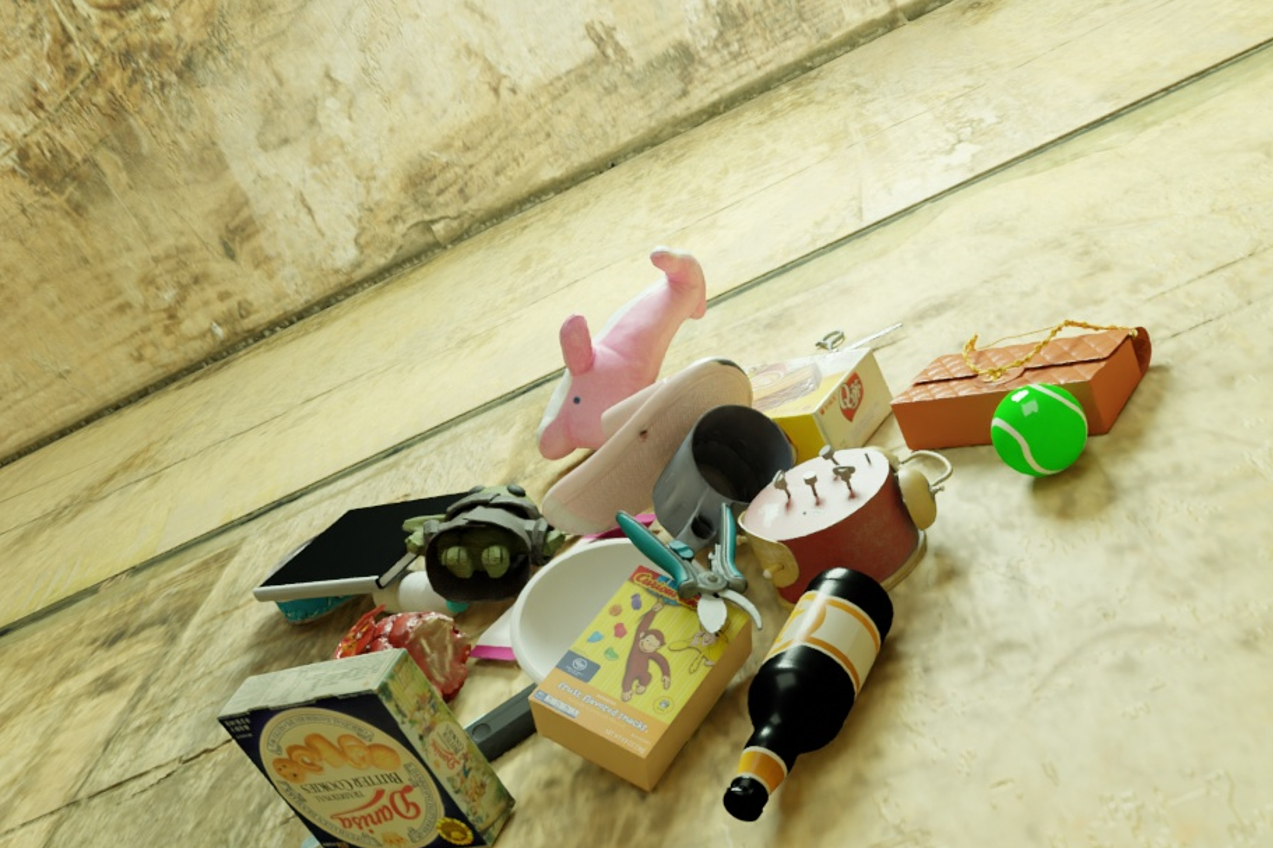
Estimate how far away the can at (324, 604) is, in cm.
135.9
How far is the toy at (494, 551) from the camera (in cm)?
114.2
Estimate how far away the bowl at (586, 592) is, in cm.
91.7
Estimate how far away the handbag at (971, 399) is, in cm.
99.9
